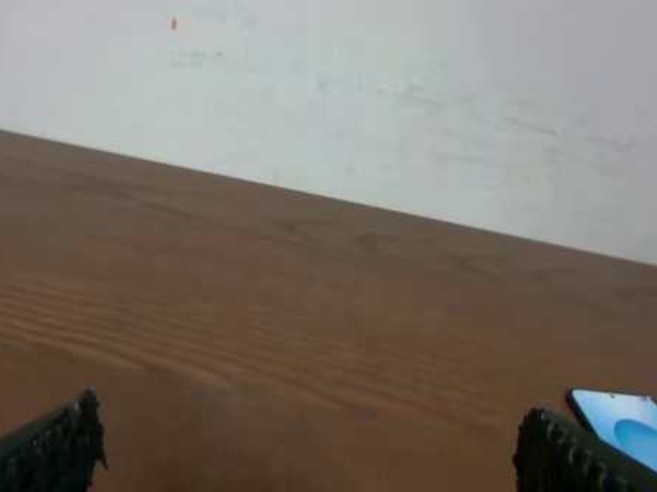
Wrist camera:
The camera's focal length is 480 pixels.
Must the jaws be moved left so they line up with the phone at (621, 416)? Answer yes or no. no
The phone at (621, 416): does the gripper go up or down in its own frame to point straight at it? down
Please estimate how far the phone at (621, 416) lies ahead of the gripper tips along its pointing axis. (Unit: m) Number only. 0.200
